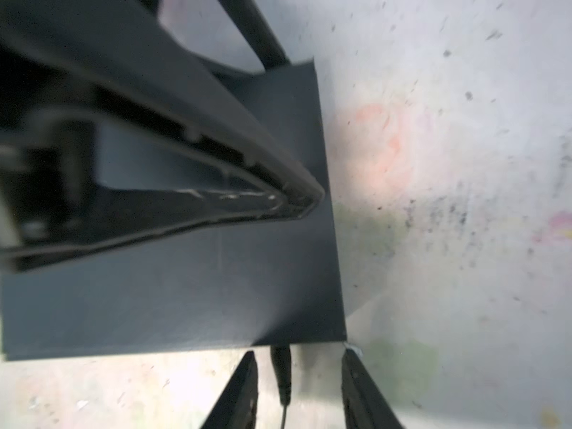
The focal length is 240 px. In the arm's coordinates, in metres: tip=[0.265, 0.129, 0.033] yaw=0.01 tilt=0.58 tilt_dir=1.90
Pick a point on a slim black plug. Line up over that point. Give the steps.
Slim black plug: pixel (281, 371)
Going straight down, the gripper lands at: (302, 340)
Gap right in the image ≈ -0.009 m
Gap up in the image ≈ -0.012 m
Image right, in the arm's axes = (cos(yaw), sin(yaw)) = (cos(0.01), sin(0.01)) = (1.000, 0.010)
Image up, in the arm's axes = (-sin(yaw), cos(yaw)) = (-0.010, 1.000)
Move = gap right · image right + gap up · image up = -0.009 · (1.000, 0.010) + (-0.012) · (-0.010, 1.000) = (-0.009, -0.012) m
Goal = tip + move = (0.265, 0.129) + (-0.009, -0.012) = (0.256, 0.117) m
Length of the move = √((-0.009)² + (-0.012)²) = 0.015 m
Lined up before the move (within 0.02 m)? 0.015 < 0.02, so yes
